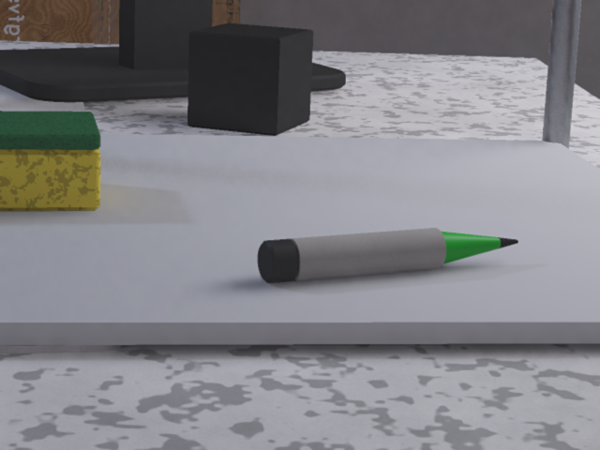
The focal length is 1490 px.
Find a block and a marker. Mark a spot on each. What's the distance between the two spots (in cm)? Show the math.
Block: pixel (249, 78), depth ~ 81.2 cm
Marker: pixel (368, 253), depth ~ 50.4 cm
Offset across the image ~ 10.3 cm
Depth offset = 81.2 - 50.4 = 30.8 cm
Distance = sqrt(offset across the image**2 + depth offset**2) = sqrt(10.3**2 + 30.8**2) = 32.5 cm
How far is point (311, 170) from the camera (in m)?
0.683
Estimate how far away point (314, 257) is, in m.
0.496
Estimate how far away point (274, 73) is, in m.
0.807
